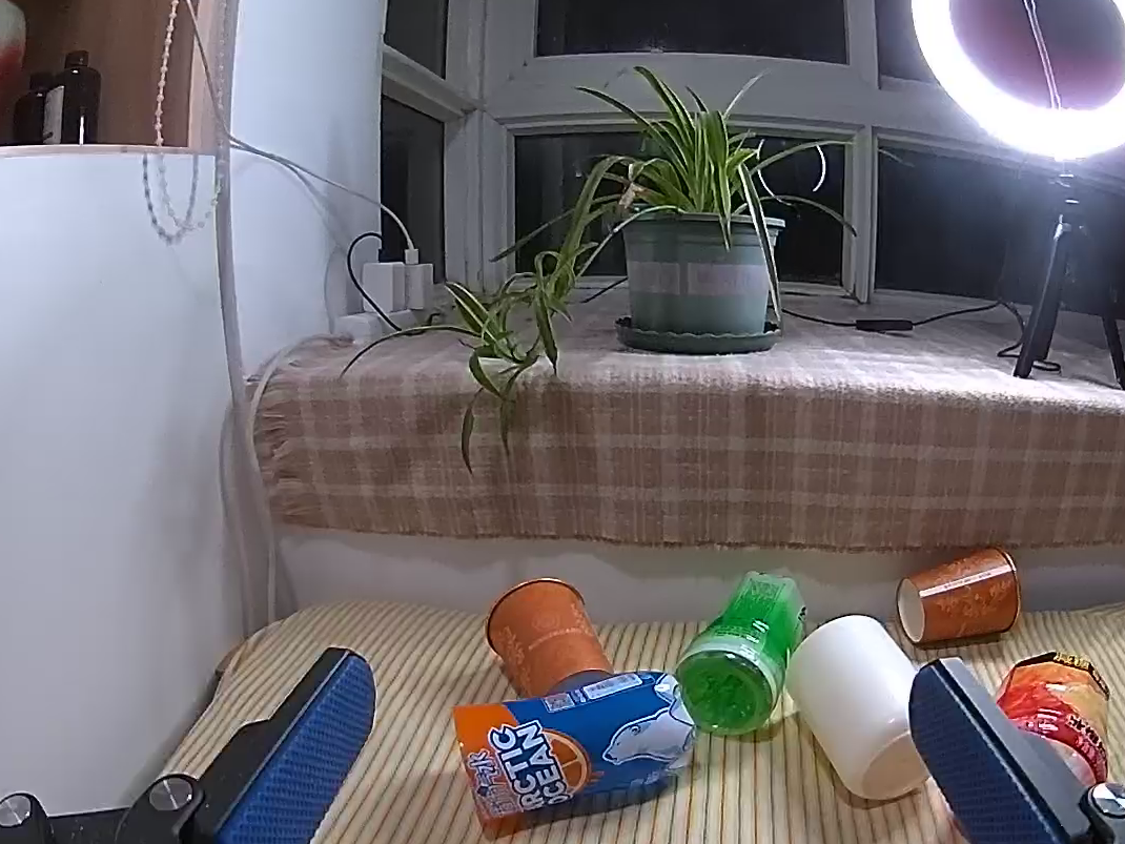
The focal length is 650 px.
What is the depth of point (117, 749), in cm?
29.9
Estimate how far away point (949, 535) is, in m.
0.47
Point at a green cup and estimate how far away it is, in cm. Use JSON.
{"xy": [740, 671], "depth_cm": 35.3}
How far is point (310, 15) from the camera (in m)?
0.45
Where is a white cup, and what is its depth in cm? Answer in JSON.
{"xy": [858, 705], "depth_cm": 30.9}
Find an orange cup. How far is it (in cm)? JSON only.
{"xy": [546, 637], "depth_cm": 37.8}
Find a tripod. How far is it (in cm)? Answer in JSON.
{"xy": [1045, 43], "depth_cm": 40.4}
